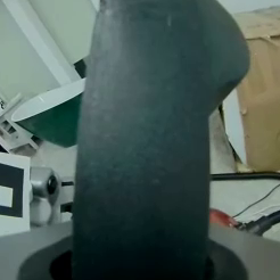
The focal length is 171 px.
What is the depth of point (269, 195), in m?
0.65
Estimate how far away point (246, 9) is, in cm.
113.4
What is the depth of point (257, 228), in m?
0.38
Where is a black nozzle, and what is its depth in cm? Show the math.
Position in the image: (150, 106)
Endpoints: (82, 98), (207, 125)
Span in the image = √((207 − 82)² + (125 − 98)²) = 128 px
Real span ≈ 4.1 cm
Distance = focal length × real span / span in the image = 171 × 4.1 / 128 = 5.5 cm
